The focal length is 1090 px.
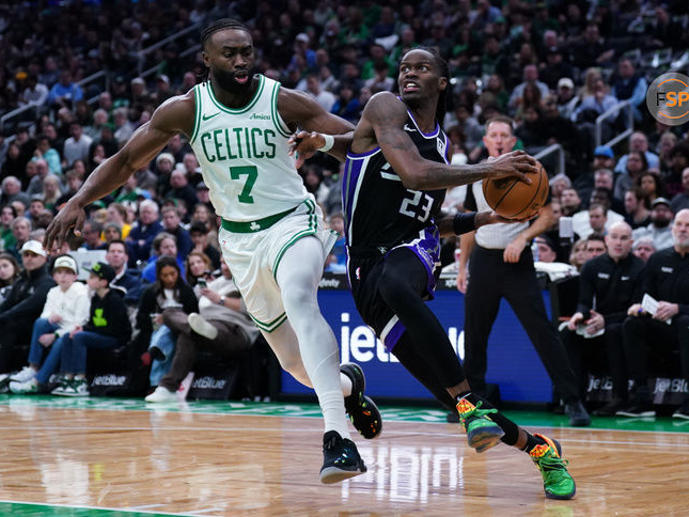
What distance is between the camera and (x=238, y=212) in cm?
525

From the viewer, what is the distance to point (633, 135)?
13.0 meters

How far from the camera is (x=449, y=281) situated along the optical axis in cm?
964

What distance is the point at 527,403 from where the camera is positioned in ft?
30.4

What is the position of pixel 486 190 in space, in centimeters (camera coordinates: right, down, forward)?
(65, -31, 501)

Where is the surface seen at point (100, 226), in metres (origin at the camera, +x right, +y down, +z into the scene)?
(-3.11, -0.40, 13.99)

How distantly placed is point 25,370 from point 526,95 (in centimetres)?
733

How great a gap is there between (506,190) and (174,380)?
6.37 meters

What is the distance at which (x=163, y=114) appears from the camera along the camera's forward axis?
5275 mm

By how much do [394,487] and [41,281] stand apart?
8.27 meters

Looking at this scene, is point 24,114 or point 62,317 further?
point 24,114

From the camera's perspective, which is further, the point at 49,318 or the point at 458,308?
the point at 49,318

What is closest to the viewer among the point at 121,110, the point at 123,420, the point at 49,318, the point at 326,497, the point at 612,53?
the point at 326,497

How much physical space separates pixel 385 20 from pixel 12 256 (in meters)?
8.47

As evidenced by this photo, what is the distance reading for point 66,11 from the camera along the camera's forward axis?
83.3 feet

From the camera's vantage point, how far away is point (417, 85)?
5031 millimetres

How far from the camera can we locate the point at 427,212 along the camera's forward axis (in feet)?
16.7

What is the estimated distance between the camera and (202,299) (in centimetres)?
1076

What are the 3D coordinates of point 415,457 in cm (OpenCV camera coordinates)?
(39, 110, 605)

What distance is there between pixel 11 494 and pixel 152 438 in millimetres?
2347

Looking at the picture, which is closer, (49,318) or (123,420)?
(123,420)

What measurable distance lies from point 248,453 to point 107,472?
1006 millimetres

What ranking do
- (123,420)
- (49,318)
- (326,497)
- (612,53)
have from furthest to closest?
(612,53) > (49,318) > (123,420) > (326,497)
